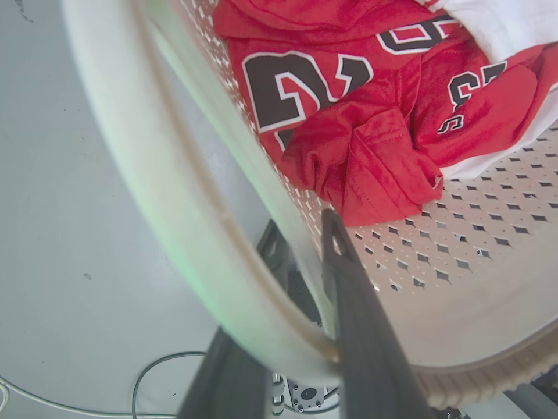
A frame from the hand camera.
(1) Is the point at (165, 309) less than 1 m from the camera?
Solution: yes
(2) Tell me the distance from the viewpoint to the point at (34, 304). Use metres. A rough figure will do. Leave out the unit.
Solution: 0.51
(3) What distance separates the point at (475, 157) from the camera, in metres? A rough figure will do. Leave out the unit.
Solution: 0.21
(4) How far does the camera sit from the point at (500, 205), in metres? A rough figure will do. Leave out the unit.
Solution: 0.19
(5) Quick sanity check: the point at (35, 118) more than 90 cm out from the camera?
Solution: no
